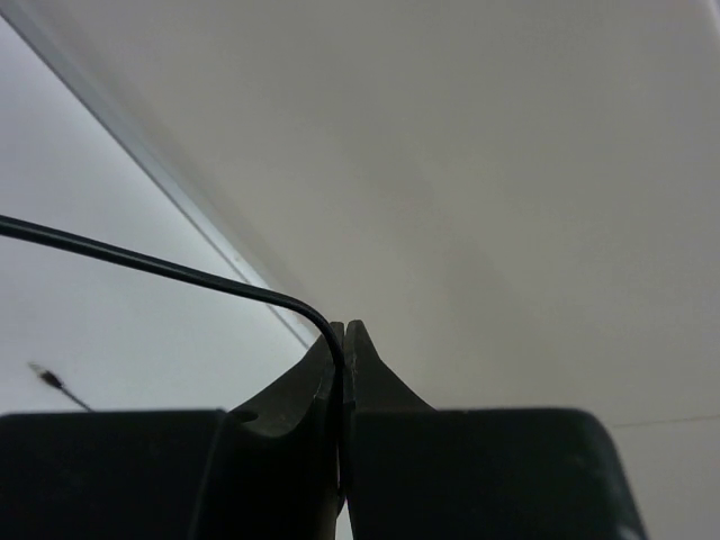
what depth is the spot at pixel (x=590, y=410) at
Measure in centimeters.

approximately 57.2 cm

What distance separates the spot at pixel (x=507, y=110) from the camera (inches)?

approximately 15.2 in

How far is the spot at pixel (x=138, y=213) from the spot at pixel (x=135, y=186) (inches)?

approximately 1.4 in

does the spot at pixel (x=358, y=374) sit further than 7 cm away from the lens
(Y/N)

Y

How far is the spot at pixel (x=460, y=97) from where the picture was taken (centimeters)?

approximately 39.2 cm

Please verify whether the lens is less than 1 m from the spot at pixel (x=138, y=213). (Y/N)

Y

